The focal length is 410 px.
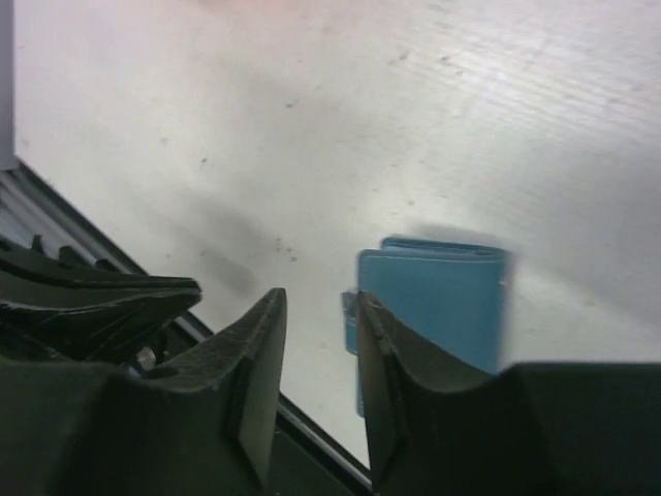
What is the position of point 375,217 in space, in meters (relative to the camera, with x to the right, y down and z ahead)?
(0.030, -0.018, 0.258)

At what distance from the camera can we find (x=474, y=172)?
0.718ft

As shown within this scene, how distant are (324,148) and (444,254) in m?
0.11

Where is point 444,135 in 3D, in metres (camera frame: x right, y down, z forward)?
(0.064, -0.061, 0.224)

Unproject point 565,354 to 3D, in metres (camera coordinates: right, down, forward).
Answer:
(0.124, 0.057, 0.211)

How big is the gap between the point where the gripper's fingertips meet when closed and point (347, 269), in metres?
0.13

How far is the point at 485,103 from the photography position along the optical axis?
20.9 cm

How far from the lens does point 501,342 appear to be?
219 millimetres

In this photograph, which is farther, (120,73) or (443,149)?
(120,73)

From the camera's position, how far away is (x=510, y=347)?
0.23 m

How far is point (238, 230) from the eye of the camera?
331mm

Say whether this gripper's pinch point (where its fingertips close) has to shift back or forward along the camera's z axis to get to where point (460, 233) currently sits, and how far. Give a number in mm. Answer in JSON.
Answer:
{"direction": "forward", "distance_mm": 81}

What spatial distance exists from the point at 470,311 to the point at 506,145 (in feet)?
0.29

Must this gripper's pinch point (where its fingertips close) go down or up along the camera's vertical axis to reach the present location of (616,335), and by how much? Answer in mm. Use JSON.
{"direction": "down", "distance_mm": 25}

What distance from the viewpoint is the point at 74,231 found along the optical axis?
49.0 cm

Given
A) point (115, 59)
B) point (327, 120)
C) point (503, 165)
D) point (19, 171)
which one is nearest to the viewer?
point (503, 165)

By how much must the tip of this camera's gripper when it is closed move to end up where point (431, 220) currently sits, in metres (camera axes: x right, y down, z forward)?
(0.063, -0.034, 0.089)

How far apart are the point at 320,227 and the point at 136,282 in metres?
0.12

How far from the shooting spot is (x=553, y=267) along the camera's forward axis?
20.7 centimetres

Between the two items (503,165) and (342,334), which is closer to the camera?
(503,165)

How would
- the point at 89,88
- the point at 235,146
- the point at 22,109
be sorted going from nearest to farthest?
the point at 235,146, the point at 89,88, the point at 22,109

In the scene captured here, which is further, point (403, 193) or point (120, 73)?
point (120, 73)

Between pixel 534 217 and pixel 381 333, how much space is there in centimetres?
14.7

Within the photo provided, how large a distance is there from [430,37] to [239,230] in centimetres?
19.7

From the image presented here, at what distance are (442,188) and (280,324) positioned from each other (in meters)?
0.14

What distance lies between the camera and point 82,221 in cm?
47.7

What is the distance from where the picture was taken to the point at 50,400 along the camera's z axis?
3.1cm
